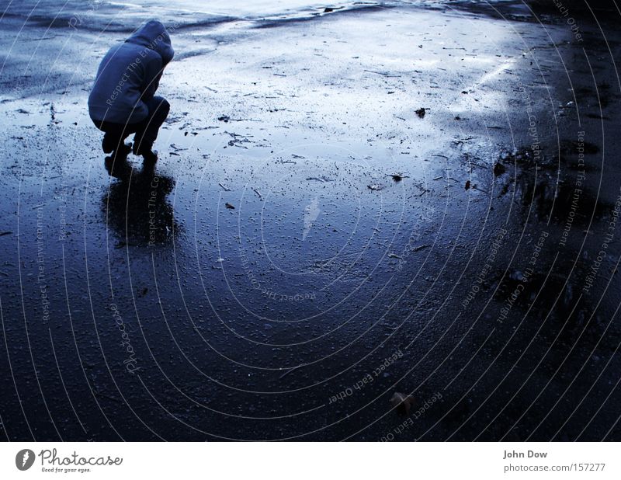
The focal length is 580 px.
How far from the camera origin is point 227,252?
12.0 feet

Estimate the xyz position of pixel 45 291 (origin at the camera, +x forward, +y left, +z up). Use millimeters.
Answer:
(3207, 1467, -286)

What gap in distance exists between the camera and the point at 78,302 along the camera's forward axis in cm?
315

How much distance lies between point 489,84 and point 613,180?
9.77 feet

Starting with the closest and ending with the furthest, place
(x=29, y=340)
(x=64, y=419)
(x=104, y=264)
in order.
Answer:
1. (x=64, y=419)
2. (x=29, y=340)
3. (x=104, y=264)

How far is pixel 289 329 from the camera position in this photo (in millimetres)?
3020

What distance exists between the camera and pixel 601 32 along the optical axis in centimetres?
1102

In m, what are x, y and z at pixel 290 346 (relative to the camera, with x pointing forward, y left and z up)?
(2.91, 0.10, -0.53)

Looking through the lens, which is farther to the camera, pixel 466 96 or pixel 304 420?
pixel 466 96

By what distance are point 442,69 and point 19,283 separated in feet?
21.1

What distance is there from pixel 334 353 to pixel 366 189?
1922 millimetres

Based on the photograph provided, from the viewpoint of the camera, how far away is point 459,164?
5020 millimetres

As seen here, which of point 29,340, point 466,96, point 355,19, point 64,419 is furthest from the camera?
point 355,19

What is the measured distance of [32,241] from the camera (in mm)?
3656

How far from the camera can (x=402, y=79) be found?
7418 mm

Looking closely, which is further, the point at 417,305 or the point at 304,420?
the point at 417,305

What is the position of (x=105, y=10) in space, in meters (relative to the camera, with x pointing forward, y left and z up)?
(11.43, 4.04, 4.53)

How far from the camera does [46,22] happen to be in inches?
408

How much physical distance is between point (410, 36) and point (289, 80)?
3.88 meters

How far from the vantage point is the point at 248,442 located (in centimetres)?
234

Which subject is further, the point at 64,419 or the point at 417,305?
the point at 417,305

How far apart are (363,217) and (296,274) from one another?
88cm

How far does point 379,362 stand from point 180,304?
1.13m
